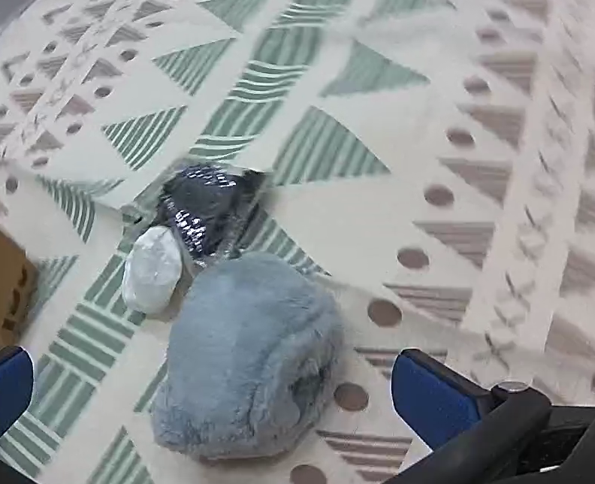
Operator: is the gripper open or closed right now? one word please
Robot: open
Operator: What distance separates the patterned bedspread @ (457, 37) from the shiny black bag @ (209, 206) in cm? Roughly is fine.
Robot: 23 cm
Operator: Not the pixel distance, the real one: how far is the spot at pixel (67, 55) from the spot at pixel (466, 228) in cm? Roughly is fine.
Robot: 44 cm
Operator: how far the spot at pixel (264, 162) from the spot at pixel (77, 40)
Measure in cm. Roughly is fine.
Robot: 32 cm
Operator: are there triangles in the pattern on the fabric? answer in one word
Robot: yes
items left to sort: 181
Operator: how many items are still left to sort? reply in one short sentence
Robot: there are 181 items left to sort.
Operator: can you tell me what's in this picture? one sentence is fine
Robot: a fluffy grey-blue item, a small white item and a dark item in shiny clear plastic are lying on a patterned cloth, with the blue-tipped jaws of a gripper at the bottom edge.
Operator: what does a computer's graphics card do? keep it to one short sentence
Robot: it renders the images that get shown on the screen.
